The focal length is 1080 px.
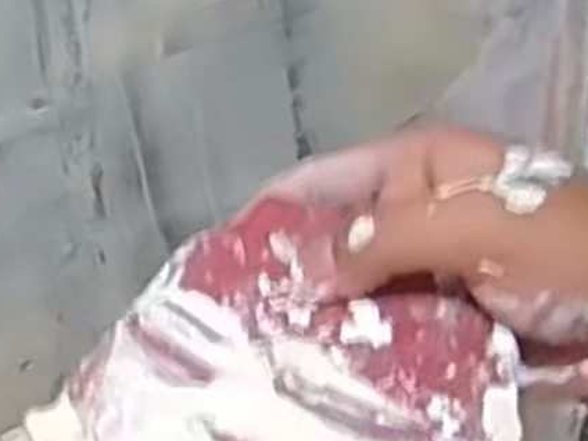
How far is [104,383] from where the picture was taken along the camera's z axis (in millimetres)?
295

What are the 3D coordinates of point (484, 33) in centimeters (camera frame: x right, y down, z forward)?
(9.3, -9.0, 53.3)

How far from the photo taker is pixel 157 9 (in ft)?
1.396

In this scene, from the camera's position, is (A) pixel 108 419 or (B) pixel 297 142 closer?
(A) pixel 108 419

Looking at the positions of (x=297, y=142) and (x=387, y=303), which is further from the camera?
(x=297, y=142)

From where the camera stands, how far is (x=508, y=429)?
295 mm

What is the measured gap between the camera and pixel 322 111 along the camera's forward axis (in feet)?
1.610

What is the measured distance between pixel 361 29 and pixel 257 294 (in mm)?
202

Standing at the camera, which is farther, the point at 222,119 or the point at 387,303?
the point at 222,119

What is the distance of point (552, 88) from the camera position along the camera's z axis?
0.576 metres

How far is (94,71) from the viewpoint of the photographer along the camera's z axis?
422mm

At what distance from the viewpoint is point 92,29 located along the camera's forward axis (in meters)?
0.414

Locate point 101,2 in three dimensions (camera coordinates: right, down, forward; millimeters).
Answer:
(-72, -81, 411)

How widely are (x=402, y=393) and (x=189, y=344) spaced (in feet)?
0.203

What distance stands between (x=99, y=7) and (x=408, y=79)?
161 mm

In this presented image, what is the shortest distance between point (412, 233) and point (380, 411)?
0.050 metres

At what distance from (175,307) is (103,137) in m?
0.142

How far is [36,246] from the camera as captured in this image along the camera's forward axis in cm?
43.6

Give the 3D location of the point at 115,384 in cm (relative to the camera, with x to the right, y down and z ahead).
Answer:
(-4.9, 4.5, 29.5)

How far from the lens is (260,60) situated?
467mm

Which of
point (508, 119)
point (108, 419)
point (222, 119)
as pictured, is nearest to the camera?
point (108, 419)

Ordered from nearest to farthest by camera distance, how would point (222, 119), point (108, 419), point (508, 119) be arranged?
point (108, 419) < point (222, 119) < point (508, 119)

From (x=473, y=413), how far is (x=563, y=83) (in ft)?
1.060
